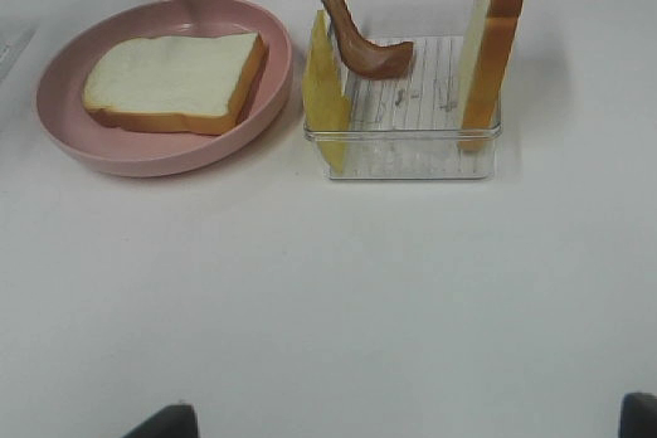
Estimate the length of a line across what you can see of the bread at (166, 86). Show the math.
Physical size ≈ 12.8 cm
Opposite edges: (84, 90), (251, 82)
Apparent size = sqrt((251 - 84)^2 + (90 - 82)^2) = 167 px
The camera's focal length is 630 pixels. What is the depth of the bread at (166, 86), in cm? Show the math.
Distance = focal length * physical size / apparent size = 630 * 12.8 / 167 = 48.3 cm
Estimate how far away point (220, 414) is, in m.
0.357
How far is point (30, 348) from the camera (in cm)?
39.3
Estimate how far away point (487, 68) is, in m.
0.396
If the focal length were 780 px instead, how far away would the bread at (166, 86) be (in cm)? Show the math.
Distance = focal length * physical size / apparent size = 780 * 12.8 / 167 = 59.8 cm
